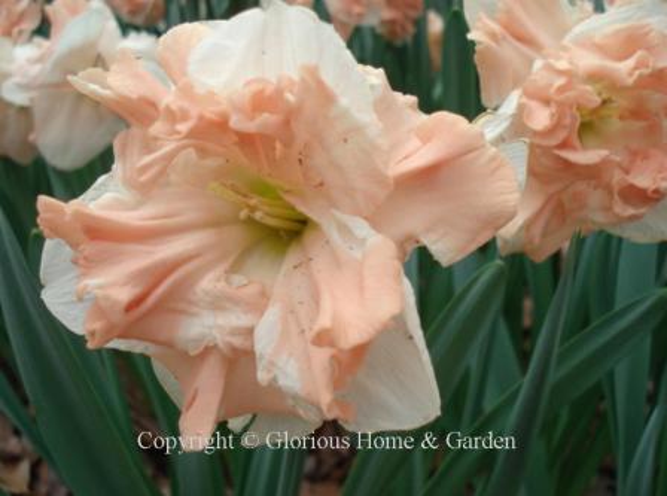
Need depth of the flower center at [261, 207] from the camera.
0.325m.
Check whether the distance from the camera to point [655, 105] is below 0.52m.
Yes.
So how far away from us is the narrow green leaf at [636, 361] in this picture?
0.479m.
